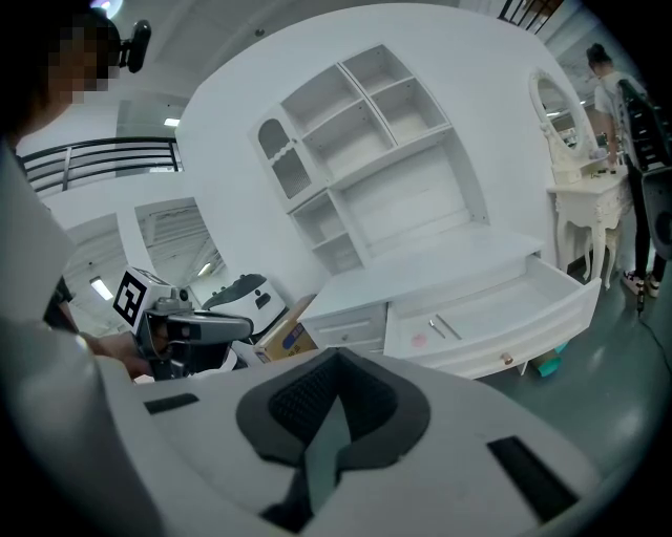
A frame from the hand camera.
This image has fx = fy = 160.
i need the depth for the surface at (229,339)
[cm] No need to be exact. 16 centimetres
Depth-wise, which is further back, the surface at (407,273) or the surface at (209,293)? the surface at (209,293)
Which one is less deep in the scene, the surface at (195,295) or the surface at (273,291)? the surface at (273,291)
Camera-to-surface at (192,249) range? [cm] No need to be exact. 329 centimetres
